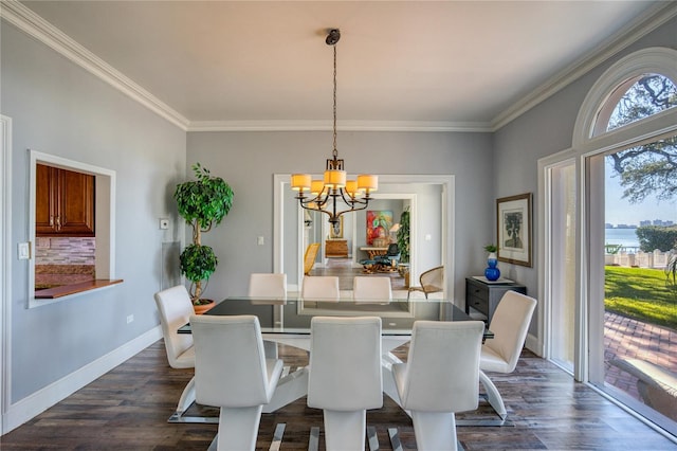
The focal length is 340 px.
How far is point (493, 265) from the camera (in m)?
4.121
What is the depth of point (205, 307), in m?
4.074
